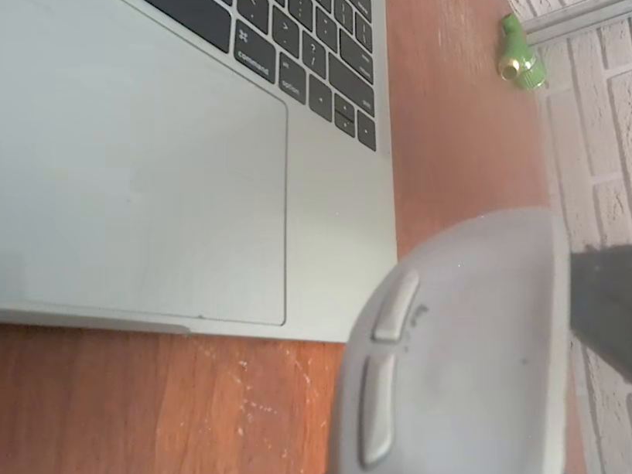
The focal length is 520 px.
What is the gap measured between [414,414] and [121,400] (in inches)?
4.04

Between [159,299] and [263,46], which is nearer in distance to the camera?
[159,299]

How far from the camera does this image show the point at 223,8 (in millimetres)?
204

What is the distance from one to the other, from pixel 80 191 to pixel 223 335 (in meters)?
0.059

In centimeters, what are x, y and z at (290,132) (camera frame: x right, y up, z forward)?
(-0.9, 4.1, 22.4)

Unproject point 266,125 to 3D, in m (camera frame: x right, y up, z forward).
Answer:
(-0.018, 0.041, 0.213)

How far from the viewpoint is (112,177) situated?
16.2 centimetres

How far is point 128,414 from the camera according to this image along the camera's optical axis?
16.0cm

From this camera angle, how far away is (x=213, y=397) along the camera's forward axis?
7.17 inches

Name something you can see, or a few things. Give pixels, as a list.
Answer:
- light grey mouse (456, 404)

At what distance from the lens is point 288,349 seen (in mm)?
212

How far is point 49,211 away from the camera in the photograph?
5.82 inches

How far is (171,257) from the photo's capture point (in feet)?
0.562

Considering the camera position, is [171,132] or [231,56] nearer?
[171,132]

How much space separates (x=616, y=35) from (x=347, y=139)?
2.071 feet

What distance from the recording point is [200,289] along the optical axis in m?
0.178

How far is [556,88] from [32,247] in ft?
2.435

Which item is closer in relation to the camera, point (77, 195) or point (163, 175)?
point (77, 195)
